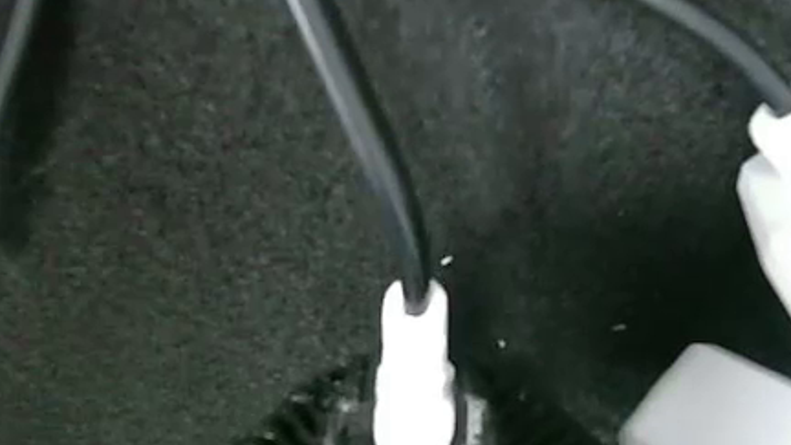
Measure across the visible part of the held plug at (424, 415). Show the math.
Physical size ≈ 1.1 cm
Endpoints: (371, 412), (454, 417)
Size in pixels = √((454 - 371)² + (417 - 412)²) = 83 px
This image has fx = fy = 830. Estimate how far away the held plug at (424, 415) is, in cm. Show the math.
Depth = focal length × physical size / size in pixels = 830 × 1.1 / 83 = 11.0 cm
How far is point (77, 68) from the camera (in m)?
0.102
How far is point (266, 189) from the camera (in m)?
0.111
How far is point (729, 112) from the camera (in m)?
0.102
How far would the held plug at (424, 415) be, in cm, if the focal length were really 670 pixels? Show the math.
Depth = focal length × physical size / size in pixels = 670 × 1.1 / 83 = 8.9 cm
